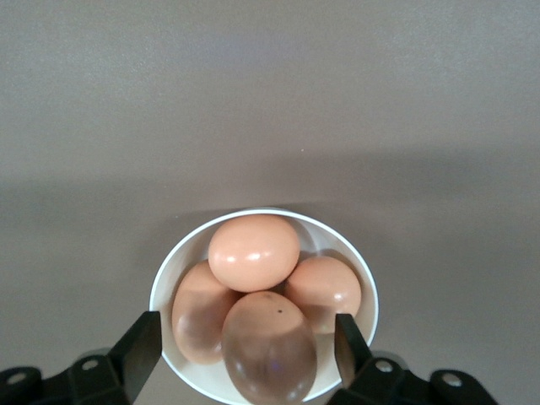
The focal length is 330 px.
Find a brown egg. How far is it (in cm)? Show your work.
Location: (268, 339)
Opposite edges: (223, 351), (314, 344)
Size in the image = √((314 - 223)² + (351 - 344)²) = 91 px
Physical size ≈ 4.1 cm
Distance = focal length × physical size / size in the image = 330 × 4.1 / 91 = 14.9 cm
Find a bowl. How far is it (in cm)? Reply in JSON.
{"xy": [319, 240], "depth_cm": 19.1}
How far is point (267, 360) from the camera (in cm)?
13.6
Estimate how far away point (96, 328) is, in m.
0.223
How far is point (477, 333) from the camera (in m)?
0.230
